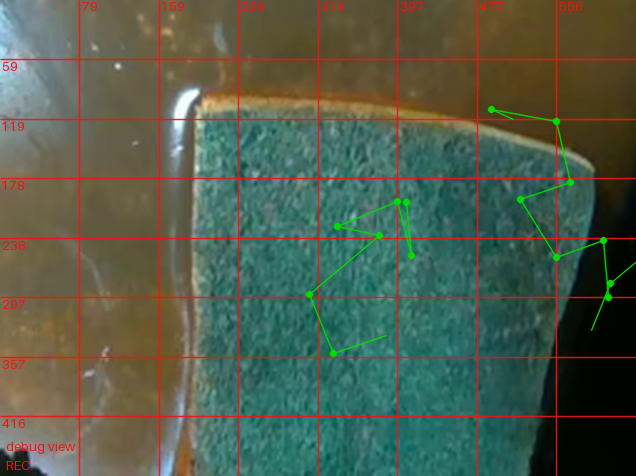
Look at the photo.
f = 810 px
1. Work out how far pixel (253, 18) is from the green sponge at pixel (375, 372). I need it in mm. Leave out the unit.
58
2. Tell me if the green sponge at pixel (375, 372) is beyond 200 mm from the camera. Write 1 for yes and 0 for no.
0
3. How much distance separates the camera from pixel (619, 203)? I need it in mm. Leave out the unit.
131
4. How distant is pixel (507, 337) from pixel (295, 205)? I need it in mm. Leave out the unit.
33
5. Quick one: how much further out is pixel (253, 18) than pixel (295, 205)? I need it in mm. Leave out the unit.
25
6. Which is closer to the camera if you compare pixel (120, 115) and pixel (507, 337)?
pixel (507, 337)
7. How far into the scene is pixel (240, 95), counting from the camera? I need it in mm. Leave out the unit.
127
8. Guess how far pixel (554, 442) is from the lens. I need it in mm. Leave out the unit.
131
